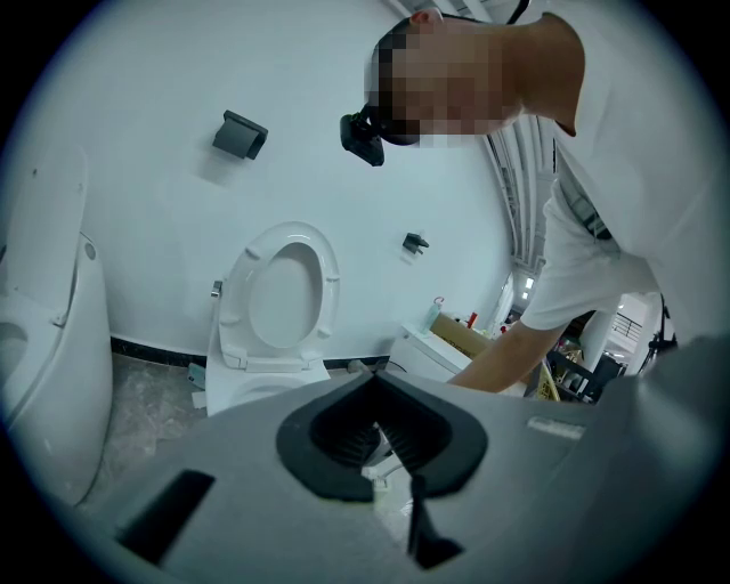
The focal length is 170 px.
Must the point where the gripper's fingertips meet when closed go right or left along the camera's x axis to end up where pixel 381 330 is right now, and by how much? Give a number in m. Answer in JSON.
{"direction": "right", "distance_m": 0.103}

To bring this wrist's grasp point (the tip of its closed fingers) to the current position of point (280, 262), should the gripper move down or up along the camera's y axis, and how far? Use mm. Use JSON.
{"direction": "up", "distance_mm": 136}

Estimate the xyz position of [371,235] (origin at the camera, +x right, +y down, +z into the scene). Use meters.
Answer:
(0.020, -0.324, 0.987)

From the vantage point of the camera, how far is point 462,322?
1.69 metres

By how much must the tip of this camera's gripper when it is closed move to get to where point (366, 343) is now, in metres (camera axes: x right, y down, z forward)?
(-0.018, 0.375, 1.224)

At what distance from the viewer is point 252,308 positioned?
1.377 ft

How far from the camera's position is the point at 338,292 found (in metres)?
0.60

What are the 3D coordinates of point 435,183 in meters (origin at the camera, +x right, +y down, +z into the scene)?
(0.505, -0.808, 1.123)

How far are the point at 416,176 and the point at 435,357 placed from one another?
3.958ft

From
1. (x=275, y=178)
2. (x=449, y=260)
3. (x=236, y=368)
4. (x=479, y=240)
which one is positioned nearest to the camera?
(x=236, y=368)

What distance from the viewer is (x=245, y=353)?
410 mm

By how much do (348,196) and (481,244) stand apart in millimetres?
1996

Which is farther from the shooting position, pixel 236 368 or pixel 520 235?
pixel 520 235

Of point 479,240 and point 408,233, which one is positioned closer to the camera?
point 408,233

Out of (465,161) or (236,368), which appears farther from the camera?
(465,161)

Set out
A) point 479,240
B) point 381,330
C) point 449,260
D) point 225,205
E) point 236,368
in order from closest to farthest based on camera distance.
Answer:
point 236,368
point 225,205
point 381,330
point 449,260
point 479,240

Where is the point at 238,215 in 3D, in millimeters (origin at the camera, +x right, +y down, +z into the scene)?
(-520, -304, 566)

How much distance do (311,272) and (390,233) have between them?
68.7 cm

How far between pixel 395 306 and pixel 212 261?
1.20 metres

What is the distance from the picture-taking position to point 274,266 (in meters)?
0.47

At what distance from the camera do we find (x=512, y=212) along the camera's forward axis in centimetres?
223.8

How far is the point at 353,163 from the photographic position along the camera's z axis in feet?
2.46

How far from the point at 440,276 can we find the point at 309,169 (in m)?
1.43

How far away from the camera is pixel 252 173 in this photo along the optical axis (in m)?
0.53

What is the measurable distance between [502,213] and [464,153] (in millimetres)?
1602

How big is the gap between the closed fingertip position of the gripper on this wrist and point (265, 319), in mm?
468

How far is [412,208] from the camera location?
1089mm
